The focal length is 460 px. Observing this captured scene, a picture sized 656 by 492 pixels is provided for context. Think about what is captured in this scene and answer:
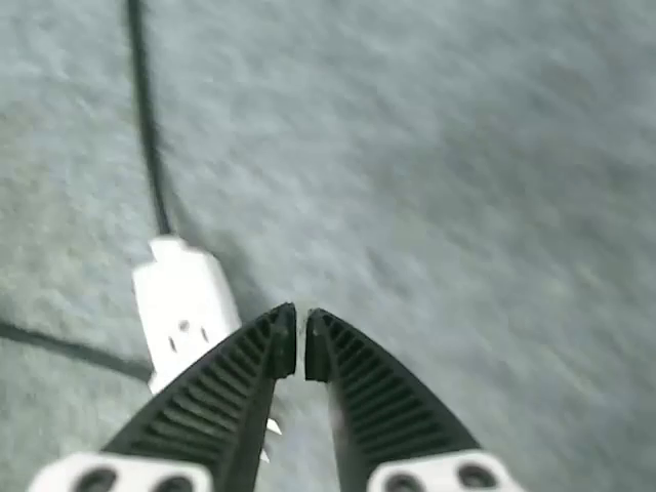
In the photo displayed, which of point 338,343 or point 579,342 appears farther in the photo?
point 579,342

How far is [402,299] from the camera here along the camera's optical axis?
0.185m

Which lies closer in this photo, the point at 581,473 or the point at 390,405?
the point at 390,405

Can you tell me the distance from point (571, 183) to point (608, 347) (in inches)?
2.61

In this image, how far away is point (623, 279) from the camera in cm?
18.0

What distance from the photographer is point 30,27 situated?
0.182 meters

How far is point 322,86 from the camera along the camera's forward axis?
0.180 metres

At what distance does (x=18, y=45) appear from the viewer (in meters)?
0.183

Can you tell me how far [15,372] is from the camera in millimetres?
192

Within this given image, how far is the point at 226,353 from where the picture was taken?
0.346 feet

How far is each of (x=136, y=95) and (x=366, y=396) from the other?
151mm

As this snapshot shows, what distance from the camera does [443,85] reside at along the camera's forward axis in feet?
0.585

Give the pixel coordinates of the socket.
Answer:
[183, 302]

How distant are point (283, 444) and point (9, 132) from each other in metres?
0.168

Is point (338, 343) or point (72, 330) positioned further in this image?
point (72, 330)

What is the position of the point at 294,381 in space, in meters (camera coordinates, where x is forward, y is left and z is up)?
(0.188, 0.018, -0.055)

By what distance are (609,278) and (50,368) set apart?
0.228 m

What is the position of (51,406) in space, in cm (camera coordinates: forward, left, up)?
(19.3, 12.0, -6.7)
